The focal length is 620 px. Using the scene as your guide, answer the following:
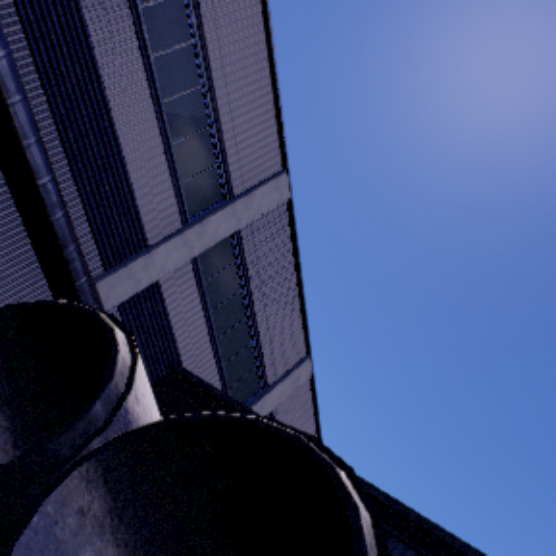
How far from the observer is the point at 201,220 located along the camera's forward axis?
1783cm

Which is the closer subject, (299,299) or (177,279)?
(177,279)

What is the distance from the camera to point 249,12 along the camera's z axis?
17000 mm

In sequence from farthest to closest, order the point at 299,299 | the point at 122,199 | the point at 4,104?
the point at 299,299 > the point at 122,199 > the point at 4,104

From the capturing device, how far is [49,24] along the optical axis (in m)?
13.1

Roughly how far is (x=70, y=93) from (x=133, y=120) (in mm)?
1831

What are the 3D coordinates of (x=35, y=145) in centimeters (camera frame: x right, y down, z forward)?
(-481, -263, 1215)

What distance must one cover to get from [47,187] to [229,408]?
6.14 m

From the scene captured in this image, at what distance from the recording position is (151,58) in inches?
597

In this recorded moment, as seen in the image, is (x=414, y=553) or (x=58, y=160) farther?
(x=58, y=160)

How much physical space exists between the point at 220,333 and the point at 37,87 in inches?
390

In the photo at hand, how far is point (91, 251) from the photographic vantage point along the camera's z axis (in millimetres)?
15587

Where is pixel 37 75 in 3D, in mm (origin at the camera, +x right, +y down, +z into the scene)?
(-5186, -4354, 13226)

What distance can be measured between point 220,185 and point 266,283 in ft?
14.2

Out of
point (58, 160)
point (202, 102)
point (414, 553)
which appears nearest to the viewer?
point (414, 553)

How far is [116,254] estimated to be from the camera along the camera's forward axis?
16.2 m

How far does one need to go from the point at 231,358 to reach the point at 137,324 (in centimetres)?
471

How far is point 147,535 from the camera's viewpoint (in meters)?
4.15

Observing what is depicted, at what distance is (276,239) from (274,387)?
5916mm

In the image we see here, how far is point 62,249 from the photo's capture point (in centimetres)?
1328

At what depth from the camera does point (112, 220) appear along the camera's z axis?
15.8 metres

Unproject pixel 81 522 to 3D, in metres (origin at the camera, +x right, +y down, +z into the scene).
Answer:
(-1.18, 1.47, 3.67)

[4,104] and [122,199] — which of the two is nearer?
[4,104]
